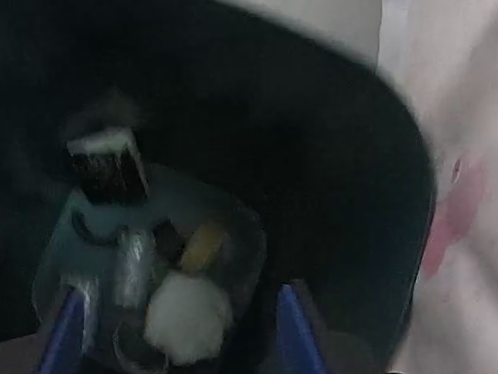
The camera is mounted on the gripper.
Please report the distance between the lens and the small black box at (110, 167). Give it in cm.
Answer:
40.3 centimetres
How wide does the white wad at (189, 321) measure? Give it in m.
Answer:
0.066 metres
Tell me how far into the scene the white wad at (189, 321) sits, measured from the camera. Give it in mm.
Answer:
383 millimetres
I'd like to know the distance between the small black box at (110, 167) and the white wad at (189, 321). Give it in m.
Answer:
0.136 metres
